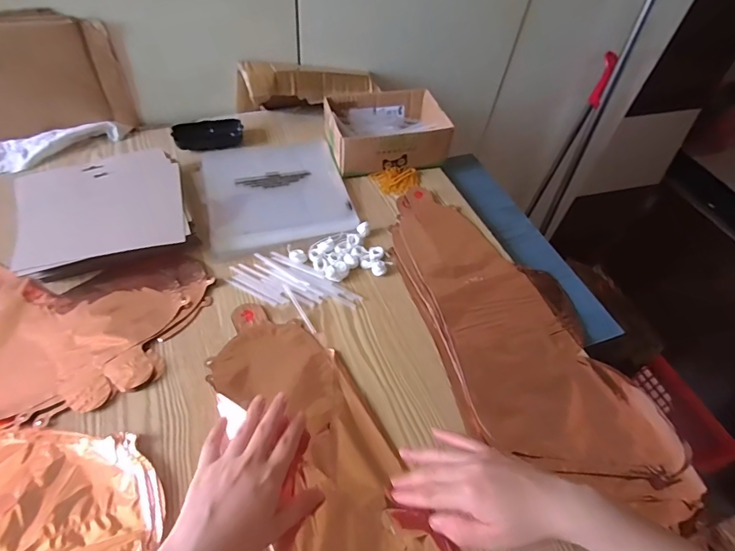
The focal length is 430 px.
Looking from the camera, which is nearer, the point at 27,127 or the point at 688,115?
the point at 27,127

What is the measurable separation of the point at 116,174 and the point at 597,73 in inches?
41.10

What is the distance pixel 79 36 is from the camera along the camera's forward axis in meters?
0.61

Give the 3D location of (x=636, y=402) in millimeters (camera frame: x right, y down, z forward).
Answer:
(308, 146, 502)

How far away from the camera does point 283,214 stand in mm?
626

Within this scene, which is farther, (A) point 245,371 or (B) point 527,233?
(B) point 527,233

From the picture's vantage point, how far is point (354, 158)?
0.66 m

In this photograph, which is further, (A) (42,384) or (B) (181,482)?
(A) (42,384)

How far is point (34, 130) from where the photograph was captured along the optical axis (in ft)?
2.24

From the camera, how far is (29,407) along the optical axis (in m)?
0.42

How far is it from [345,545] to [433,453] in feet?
0.37

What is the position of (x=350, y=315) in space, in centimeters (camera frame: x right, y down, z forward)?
(-2.1, 5.0, 53.5)

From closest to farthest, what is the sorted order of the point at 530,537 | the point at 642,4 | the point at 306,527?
the point at 530,537 → the point at 306,527 → the point at 642,4

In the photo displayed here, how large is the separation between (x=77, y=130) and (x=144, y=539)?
0.61 metres

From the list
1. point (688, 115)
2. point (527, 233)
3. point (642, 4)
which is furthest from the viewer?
point (688, 115)

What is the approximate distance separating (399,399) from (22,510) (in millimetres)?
364

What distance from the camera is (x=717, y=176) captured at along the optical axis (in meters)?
2.31

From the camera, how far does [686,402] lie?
2.644 feet

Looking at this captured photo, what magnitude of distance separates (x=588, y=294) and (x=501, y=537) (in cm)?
39.2

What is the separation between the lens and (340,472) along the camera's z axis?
0.41 meters

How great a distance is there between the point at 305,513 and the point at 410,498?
92 millimetres

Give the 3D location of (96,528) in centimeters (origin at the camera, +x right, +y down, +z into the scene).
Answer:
(-23.7, 22.2, 36.8)

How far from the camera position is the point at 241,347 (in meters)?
0.49
